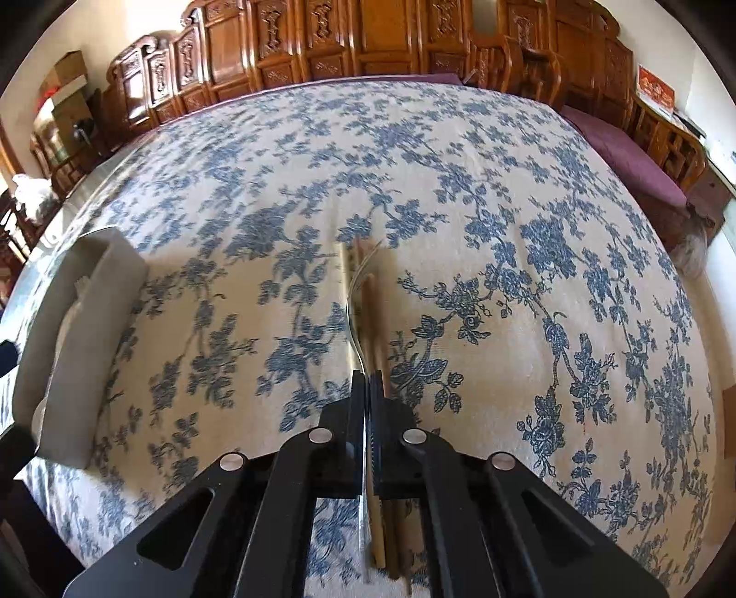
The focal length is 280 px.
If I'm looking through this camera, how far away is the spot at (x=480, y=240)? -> 189 mm.
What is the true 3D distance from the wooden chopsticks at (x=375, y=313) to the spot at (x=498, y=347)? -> 74 mm.
